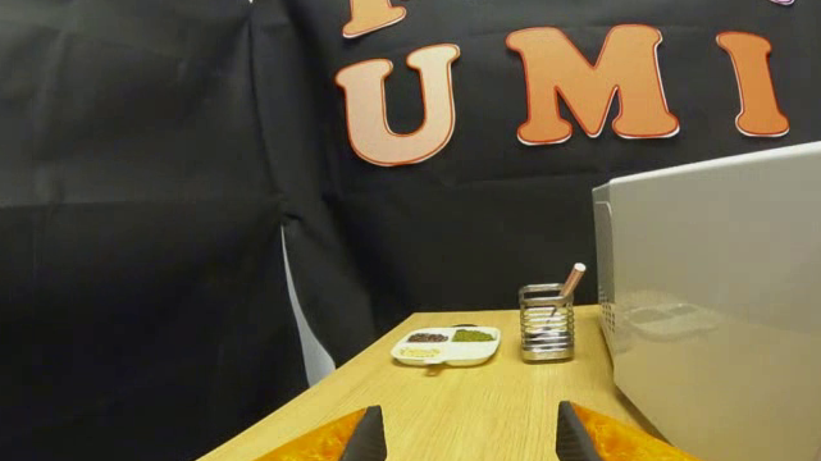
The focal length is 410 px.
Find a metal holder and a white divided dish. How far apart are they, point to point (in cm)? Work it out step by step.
Metal holder: at (544, 310), depth ~ 59.5 cm
White divided dish: at (447, 351), depth ~ 61.1 cm
Difference in the image plane ~ 16.5 cm
Depth difference = 61.1 - 59.5 = 1.6 cm
Distance = sqrt(difference in the image plane**2 + depth difference**2) = sqrt(16.5**2 + 1.6**2) = 16.6 cm
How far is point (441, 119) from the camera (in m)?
0.893
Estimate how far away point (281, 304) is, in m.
0.942
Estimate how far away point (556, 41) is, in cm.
82.5
